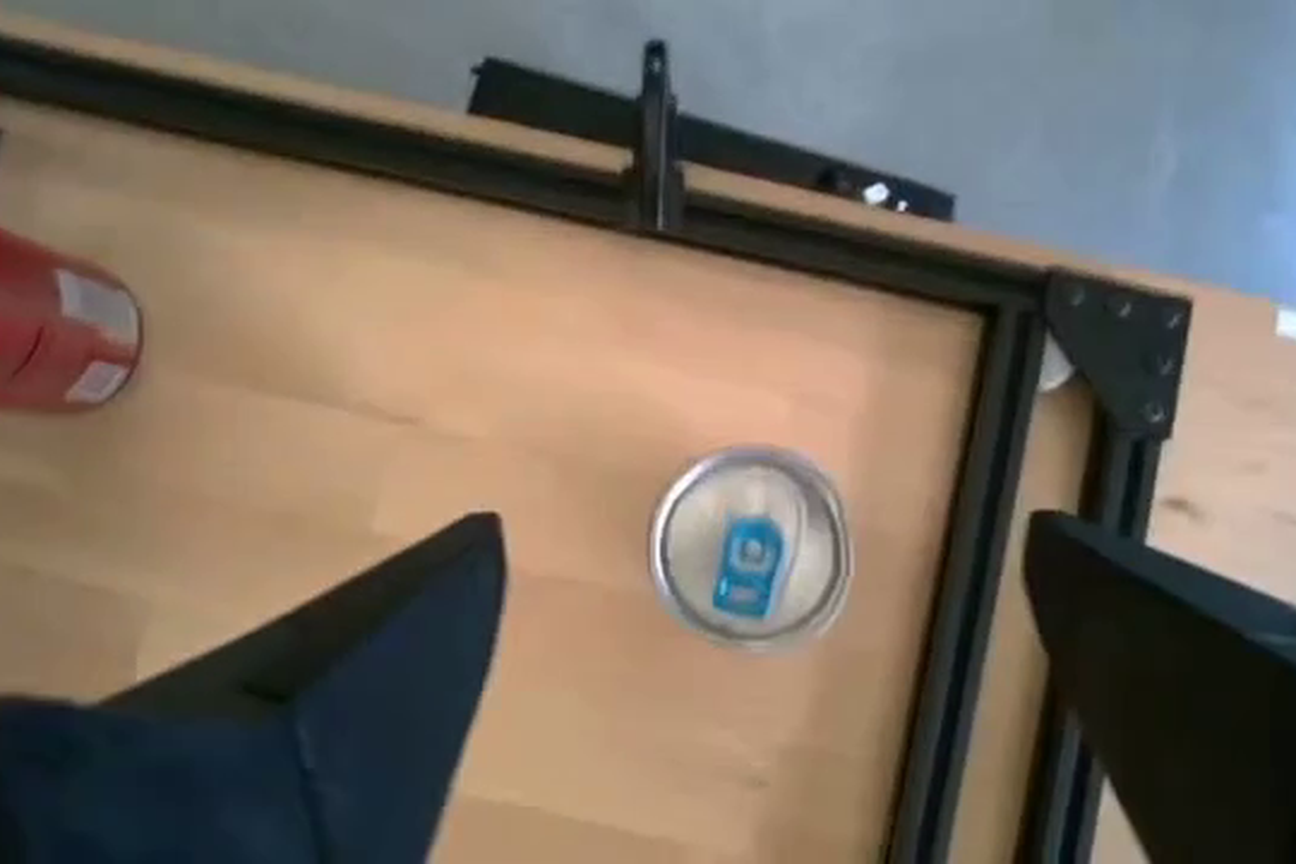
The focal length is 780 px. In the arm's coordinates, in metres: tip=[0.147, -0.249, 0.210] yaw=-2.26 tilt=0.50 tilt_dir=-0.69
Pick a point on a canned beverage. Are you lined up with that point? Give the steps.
Canned beverage: pixel (750, 529)
Going straight down, the gripper lands at: (716, 549)
Gap right in the image ≈ 0.014 m
Gap up in the image ≈ 0.009 m
Image right, in the arm's axes = (cos(yaw), sin(yaw)) = (cos(-2.26), sin(-2.26)) = (-0.636, -0.772)
Image up, in the arm's axes = (-sin(yaw), cos(yaw)) = (0.772, -0.636)
Move = gap right × image right + gap up × image up = 0.014 × (-0.636, -0.772) + 0.009 × (0.772, -0.636) = (-0.002, -0.017) m
Goal = tip + move = (0.147, -0.249) + (-0.002, -0.017) = (0.145, -0.266) m
Length of the move = √((-0.002)² + (-0.017)²) = 0.017 m
Lined up (within 0.02 m)? 0.017 < 0.02, so yes
